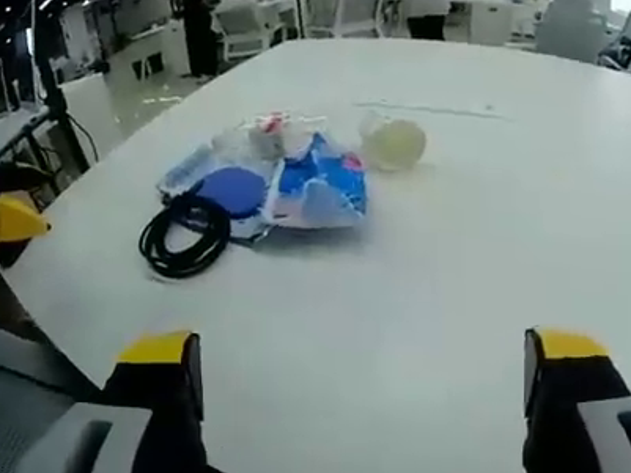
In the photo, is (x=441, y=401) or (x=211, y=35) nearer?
(x=441, y=401)

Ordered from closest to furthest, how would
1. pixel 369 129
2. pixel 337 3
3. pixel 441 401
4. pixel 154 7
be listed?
pixel 441 401 → pixel 369 129 → pixel 337 3 → pixel 154 7

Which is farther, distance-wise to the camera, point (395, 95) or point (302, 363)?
point (395, 95)

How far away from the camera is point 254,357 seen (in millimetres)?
245

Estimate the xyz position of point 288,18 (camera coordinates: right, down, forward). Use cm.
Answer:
(-37.2, -240.5, 312.1)

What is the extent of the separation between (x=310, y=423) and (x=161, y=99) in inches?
151.83

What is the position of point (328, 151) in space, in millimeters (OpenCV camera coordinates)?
(13, -94, 359)

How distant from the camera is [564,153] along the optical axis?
0.373m

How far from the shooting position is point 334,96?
23.71 inches

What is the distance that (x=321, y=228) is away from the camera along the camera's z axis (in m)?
0.340

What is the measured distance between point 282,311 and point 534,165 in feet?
1.186

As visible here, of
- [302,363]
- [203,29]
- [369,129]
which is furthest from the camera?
[203,29]

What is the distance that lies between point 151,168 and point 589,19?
2606mm

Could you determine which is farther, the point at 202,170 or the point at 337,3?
the point at 337,3

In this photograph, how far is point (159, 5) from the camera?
168.72 inches

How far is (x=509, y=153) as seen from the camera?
0.391 m

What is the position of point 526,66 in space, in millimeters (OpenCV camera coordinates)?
(566, -453, 681)

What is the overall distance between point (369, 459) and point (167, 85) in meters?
4.485

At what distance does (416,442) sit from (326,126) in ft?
1.476

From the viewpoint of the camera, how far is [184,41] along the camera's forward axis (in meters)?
3.377

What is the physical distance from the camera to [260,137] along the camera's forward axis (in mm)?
432

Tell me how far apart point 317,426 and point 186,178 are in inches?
13.86

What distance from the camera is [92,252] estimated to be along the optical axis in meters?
0.362
